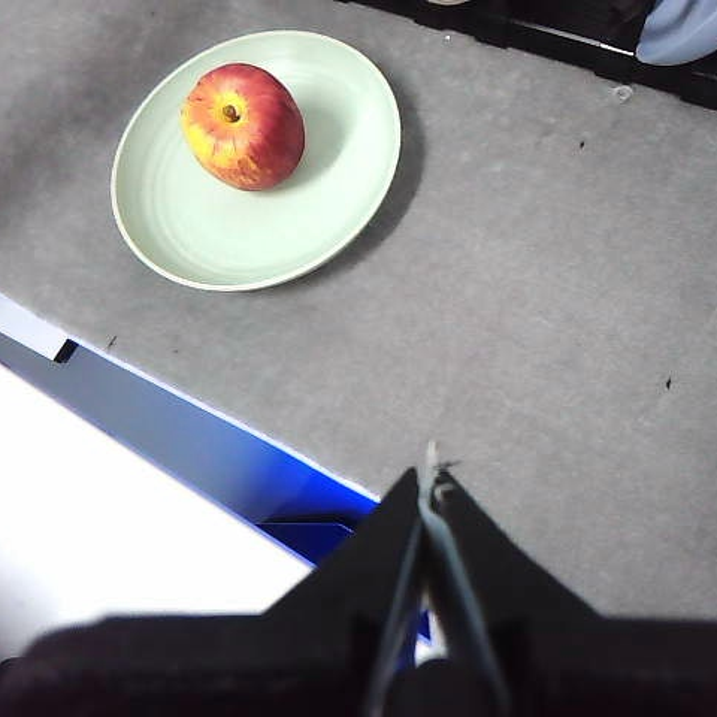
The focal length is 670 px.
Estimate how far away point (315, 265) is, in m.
0.41
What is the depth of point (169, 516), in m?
0.40
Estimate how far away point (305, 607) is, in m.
0.08
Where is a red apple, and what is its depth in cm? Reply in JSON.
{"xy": [245, 126], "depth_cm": 40.2}
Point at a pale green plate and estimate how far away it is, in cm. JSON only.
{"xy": [209, 230], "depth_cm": 45.5}
